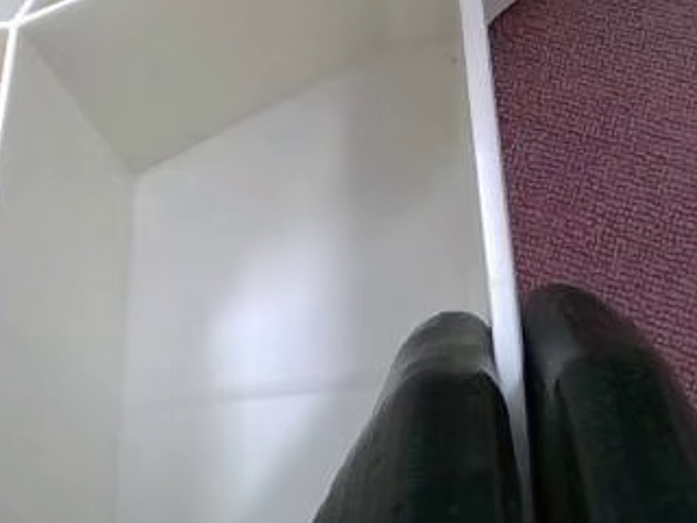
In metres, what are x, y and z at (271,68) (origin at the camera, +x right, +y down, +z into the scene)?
(-0.013, -0.033, 0.156)

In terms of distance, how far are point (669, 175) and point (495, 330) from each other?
6.8 cm

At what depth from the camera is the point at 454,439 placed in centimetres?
6.4

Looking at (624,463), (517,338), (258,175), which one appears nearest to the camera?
(624,463)

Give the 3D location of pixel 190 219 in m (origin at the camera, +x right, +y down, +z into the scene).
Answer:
(-0.026, -0.007, 0.155)

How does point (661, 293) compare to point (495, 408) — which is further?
point (661, 293)

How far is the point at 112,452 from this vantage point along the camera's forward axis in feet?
0.45

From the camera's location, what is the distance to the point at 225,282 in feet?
0.49

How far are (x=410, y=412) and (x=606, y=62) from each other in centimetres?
9.9

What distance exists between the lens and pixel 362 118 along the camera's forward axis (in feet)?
0.51

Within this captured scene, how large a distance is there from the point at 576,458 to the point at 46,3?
0.12 metres

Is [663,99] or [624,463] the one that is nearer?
[624,463]

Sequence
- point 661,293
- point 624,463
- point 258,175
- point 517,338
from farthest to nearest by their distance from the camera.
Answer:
point 258,175 > point 661,293 > point 517,338 > point 624,463

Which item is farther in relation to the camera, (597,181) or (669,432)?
(597,181)

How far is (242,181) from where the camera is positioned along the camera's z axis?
0.16 meters

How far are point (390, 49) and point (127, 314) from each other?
6.6 cm

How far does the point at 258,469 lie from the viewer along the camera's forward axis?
0.13 m

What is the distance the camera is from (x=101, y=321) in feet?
0.47

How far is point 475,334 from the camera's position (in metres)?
0.08

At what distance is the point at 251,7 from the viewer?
0.15 m

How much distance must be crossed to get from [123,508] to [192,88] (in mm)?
68

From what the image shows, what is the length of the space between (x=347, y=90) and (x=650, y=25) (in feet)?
0.18

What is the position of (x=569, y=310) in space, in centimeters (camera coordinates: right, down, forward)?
(2.1, 0.5, 8.3)
